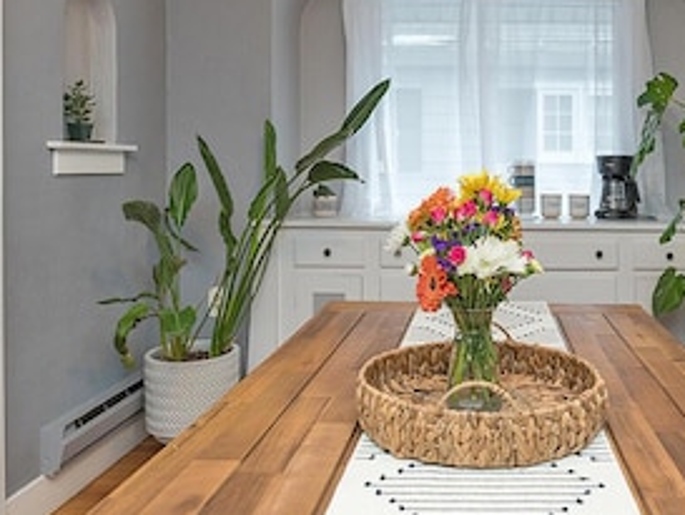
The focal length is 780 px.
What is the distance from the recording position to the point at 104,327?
335 cm

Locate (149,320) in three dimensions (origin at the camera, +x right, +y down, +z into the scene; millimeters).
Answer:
(-793, 257, 3679)

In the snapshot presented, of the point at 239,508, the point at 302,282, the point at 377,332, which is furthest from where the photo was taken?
the point at 302,282

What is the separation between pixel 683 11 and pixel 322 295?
2.36 metres

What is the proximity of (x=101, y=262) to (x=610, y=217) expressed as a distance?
225 centimetres

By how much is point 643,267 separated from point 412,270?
2571mm

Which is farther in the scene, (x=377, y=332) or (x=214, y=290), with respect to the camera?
(x=214, y=290)

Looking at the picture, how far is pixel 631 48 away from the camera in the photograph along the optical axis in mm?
3737

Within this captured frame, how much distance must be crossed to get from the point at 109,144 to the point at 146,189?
1.30 feet

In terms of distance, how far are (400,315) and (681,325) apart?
6.36 ft

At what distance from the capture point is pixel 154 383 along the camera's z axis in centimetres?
338

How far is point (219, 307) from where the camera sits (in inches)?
141

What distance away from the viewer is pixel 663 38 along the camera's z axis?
3.79 m

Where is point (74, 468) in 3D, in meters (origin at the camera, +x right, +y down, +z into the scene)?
(-0.93, 0.75, 3.20)

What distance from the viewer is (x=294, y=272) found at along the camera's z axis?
148 inches

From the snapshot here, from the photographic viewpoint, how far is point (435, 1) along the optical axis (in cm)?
399

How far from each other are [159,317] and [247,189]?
28.7 inches

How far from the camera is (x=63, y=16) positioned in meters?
3.03

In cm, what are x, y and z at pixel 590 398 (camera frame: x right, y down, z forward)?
(36, 20, 109)

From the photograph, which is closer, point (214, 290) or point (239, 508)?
point (239, 508)

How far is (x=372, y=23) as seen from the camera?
4028 mm

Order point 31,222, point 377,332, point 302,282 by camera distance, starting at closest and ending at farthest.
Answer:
point 377,332
point 31,222
point 302,282
